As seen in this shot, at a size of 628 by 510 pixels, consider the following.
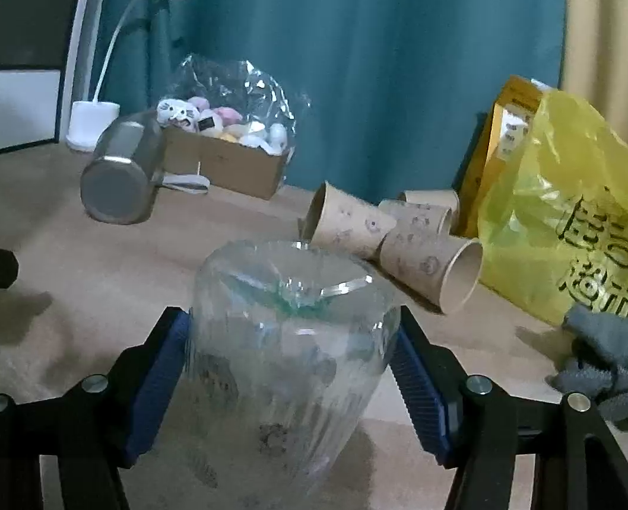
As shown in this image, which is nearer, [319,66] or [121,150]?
[121,150]

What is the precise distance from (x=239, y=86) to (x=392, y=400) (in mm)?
471

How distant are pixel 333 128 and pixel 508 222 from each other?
12.74 inches

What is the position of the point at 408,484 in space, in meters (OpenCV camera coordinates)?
(0.047, 0.114, 0.150)

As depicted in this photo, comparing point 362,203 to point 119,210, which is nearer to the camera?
point 119,210

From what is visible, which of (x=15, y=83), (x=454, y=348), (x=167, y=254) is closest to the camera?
(x=454, y=348)

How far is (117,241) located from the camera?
0.286 metres

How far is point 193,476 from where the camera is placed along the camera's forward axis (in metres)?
0.131

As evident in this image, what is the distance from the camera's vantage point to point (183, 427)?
0.153 metres

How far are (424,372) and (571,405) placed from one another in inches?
1.61

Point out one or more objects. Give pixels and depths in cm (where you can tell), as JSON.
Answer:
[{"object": "wooden table", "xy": [113, 313], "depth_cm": 20.7}, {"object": "clear ribbed glass cup", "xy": [280, 361]}, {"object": "grey cloth", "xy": [617, 367]}]

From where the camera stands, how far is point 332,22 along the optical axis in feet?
1.617

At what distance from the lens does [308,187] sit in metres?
0.610

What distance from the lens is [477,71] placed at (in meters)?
0.462

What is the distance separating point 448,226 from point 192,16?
526 millimetres

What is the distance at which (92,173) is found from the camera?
276mm

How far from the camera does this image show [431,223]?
386mm

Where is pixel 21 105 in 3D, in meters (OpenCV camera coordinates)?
(-0.445, -0.216, 0.391)
